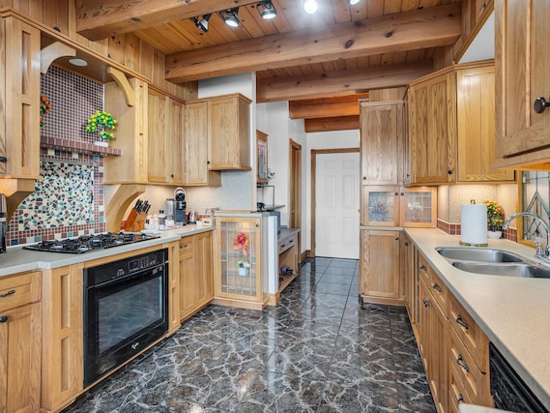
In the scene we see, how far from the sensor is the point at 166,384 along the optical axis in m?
2.10

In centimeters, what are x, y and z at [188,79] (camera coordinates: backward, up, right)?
(-355, 146, -100)

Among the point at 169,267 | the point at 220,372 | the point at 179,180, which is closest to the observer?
the point at 220,372

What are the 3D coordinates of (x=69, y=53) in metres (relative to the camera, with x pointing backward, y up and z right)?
(-2.28, 1.14, -1.53)

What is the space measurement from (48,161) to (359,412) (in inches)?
112

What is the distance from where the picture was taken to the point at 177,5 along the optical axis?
2160 millimetres

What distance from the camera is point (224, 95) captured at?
3.58 m

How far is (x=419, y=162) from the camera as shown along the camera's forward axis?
2980mm

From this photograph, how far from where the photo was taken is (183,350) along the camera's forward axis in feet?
8.40

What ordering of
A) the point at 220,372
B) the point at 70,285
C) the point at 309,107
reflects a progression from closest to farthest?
the point at 70,285
the point at 220,372
the point at 309,107

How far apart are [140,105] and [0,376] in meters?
2.29

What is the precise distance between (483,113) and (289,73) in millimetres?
2462

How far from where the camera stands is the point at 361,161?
3.71 meters

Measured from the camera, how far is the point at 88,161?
2.75 meters

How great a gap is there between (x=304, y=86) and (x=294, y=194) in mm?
2050

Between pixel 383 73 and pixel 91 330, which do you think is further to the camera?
pixel 383 73

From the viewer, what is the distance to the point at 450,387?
4.85 feet

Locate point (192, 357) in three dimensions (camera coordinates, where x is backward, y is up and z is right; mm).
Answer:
(-2456, -1201, -656)

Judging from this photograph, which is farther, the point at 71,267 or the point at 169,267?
the point at 169,267

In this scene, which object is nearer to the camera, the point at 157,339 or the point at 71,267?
the point at 71,267

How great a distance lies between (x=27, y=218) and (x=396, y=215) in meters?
3.55

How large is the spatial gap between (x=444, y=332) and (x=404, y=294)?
1997 mm

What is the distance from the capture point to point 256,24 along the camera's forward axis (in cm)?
294
